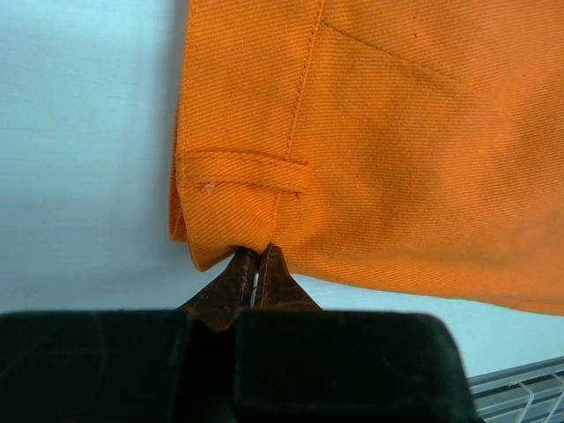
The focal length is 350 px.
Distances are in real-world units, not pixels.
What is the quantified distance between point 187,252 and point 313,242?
0.190 ft

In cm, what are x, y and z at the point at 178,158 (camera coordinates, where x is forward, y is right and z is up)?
(12.6, -3.5, 2.1)

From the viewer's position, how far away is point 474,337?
26.2cm

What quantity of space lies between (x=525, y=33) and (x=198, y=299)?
0.17 meters

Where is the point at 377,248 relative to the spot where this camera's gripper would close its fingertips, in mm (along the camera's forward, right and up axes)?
(21, 56, 0)

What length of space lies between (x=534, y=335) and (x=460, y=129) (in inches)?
9.46

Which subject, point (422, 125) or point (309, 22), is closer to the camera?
point (309, 22)

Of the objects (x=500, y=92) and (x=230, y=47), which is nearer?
(x=230, y=47)

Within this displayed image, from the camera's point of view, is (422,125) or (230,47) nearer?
(230,47)

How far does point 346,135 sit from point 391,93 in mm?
25

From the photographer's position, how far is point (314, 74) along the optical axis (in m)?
0.13

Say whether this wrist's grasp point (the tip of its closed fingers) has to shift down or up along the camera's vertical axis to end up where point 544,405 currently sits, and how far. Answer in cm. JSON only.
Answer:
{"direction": "down", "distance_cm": 18.0}

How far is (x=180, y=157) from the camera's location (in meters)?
0.13

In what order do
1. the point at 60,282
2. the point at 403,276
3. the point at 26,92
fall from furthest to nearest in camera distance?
the point at 403,276 → the point at 60,282 → the point at 26,92

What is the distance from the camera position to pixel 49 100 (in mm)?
117

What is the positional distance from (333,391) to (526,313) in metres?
0.32

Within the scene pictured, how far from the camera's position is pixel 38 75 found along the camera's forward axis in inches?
4.46

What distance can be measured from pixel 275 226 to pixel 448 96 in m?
0.09

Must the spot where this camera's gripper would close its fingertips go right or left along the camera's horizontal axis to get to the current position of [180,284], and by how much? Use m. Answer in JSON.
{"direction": "left", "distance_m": 0.039}

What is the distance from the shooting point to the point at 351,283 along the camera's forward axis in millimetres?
182

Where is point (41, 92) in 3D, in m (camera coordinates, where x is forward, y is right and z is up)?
(0.116, -0.079, 0.041)

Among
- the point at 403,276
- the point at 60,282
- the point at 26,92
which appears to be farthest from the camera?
the point at 403,276

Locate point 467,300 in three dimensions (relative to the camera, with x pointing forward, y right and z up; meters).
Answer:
(0.240, 0.135, -0.060)

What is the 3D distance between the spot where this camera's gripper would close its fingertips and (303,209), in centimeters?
2.6

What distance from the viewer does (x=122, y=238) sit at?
0.471 ft

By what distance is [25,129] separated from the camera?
118 millimetres

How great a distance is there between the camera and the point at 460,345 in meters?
0.26
